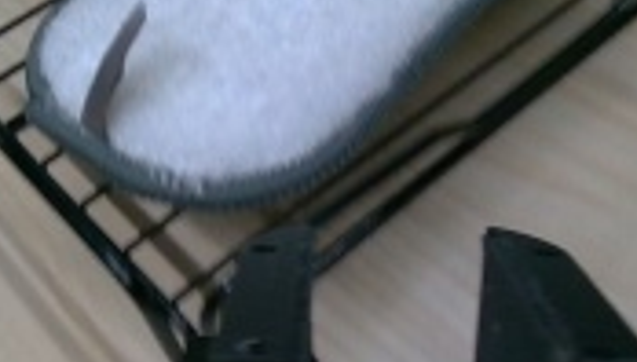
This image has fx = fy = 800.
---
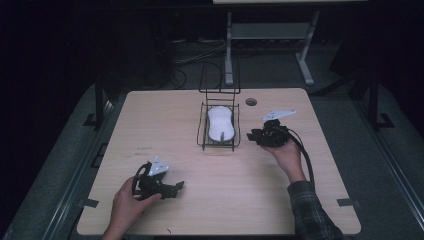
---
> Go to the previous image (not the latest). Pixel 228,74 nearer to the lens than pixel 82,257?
yes
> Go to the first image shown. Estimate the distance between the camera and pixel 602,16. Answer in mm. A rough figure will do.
250
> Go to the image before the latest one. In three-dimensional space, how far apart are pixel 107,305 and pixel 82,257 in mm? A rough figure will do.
18
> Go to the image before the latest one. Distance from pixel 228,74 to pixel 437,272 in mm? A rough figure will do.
71
